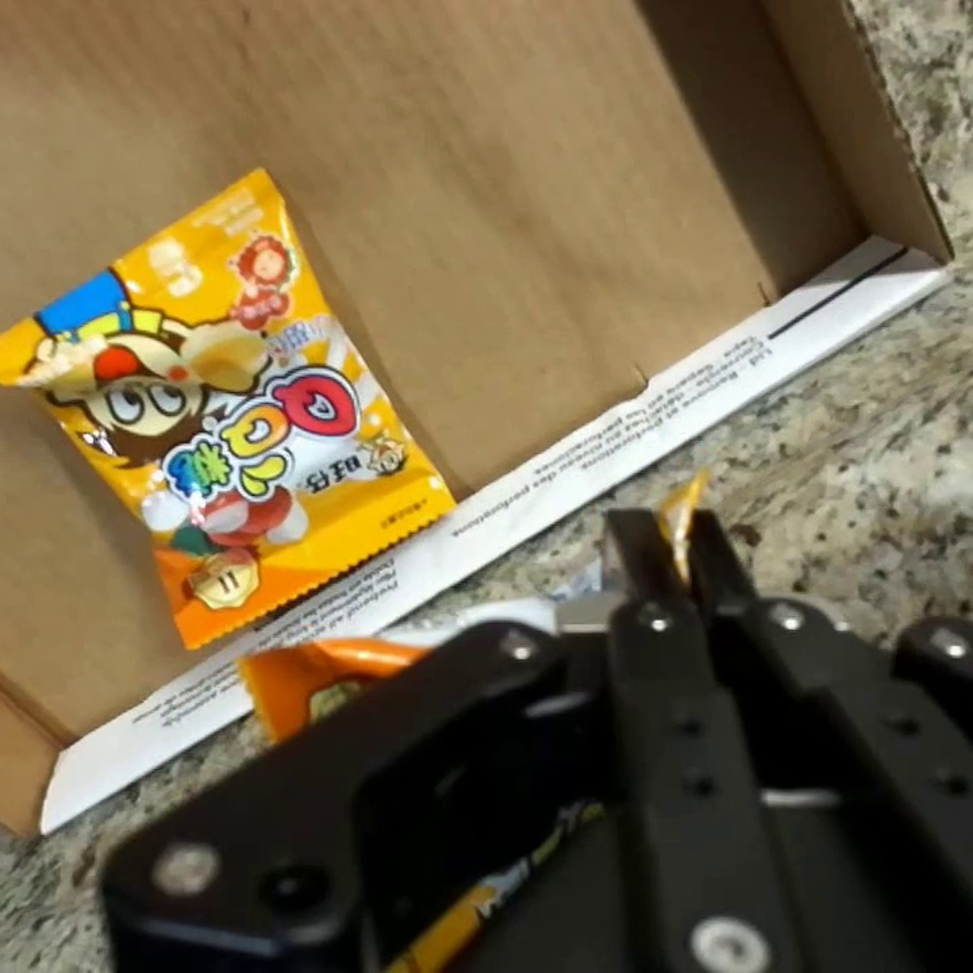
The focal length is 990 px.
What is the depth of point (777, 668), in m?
0.122
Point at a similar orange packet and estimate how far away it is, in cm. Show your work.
Position in the image: (215, 407)
Opposite edges: (120, 260), (324, 580)
Size in pixels = sqrt((324 - 120)^2 + (580 - 260)^2) = 379 px
Real size ≈ 11.0 cm
Distance = focal length * real size / size in pixels = 990 * 11.0 / 379 = 28.7 cm
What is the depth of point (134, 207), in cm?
27.5
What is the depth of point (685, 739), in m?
0.096
